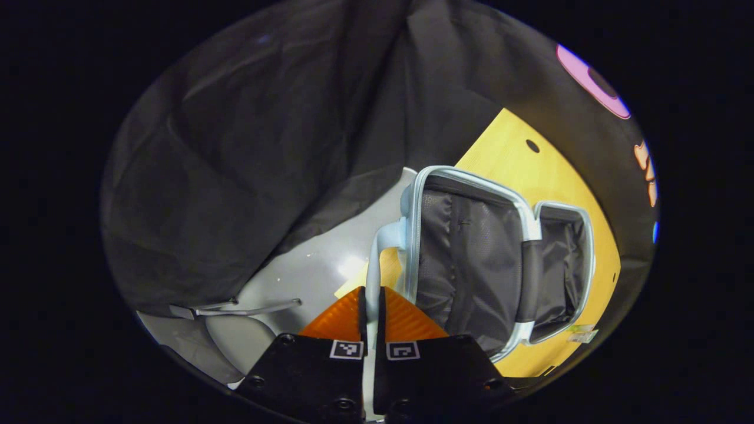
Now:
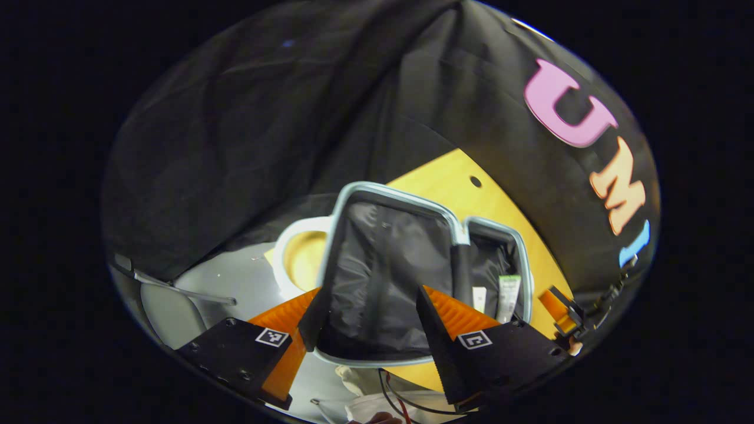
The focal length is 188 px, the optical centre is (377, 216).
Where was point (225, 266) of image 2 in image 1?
[283, 269]
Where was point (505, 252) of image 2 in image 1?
[572, 231]
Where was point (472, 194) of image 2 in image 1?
[533, 164]
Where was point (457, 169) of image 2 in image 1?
[511, 134]
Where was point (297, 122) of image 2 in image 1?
[314, 111]
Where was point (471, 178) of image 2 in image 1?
[527, 142]
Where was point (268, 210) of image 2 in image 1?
[313, 207]
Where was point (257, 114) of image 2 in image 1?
[262, 118]
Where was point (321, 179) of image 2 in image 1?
[360, 159]
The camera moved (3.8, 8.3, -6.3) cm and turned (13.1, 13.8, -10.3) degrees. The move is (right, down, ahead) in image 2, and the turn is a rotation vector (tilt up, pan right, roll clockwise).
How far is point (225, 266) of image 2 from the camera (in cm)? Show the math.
Same point in image 1: (283, 269)
Lens distortion: too large to triangulate
Depth ≈ 70.1 cm
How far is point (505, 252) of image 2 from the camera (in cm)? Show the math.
Same point in image 1: (572, 231)
Lens distortion: too large to triangulate
Depth ≈ 40.2 cm
